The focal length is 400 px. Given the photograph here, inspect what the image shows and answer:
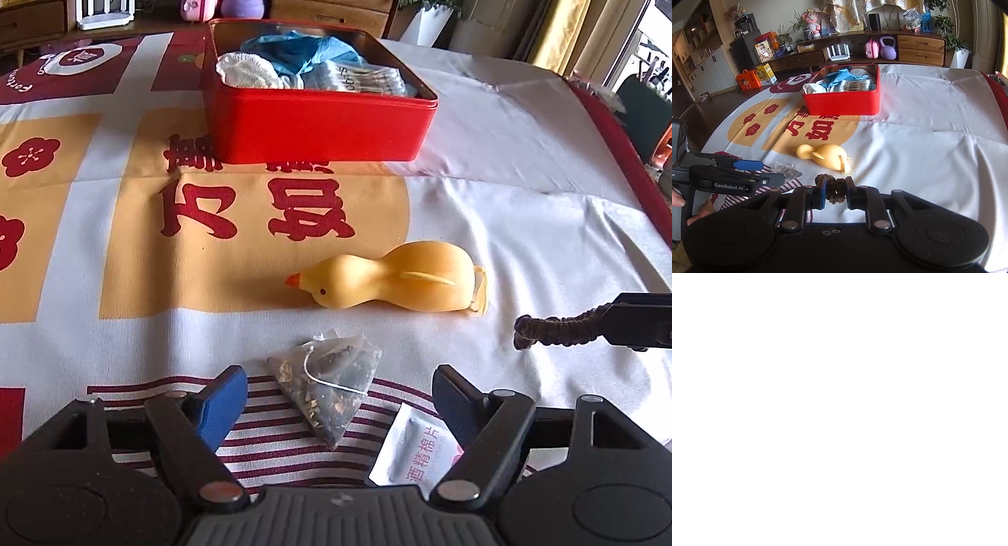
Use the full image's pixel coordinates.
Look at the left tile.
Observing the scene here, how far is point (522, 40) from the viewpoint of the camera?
4.904 feet

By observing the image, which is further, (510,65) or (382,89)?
(510,65)

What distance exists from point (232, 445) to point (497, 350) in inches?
6.44

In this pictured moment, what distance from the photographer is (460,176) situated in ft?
1.165

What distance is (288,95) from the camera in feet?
0.851

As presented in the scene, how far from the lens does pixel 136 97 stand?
0.331 metres

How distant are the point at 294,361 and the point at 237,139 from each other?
6.68 inches

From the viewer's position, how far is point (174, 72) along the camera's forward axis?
1.229 ft

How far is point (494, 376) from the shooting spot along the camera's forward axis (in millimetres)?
221

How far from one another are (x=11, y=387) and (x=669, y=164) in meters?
0.903

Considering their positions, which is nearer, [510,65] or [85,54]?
[85,54]

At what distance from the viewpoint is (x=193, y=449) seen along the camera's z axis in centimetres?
7.1

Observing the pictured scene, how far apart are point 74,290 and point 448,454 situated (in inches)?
8.48

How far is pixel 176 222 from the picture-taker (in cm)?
23.4

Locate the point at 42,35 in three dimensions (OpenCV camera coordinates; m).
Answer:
(-1.185, -0.959, 1.089)

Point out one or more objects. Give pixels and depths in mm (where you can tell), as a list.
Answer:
- white alcohol-wipe sachet (418, 454): 173 mm
- clear tea bag (337, 381)
- yellow rubber duck (393, 281): 220 mm
- red tin (318, 124): 287 mm

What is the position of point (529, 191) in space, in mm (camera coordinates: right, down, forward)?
(189, -80, 359)

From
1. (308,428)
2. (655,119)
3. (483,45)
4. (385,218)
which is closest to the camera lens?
(308,428)
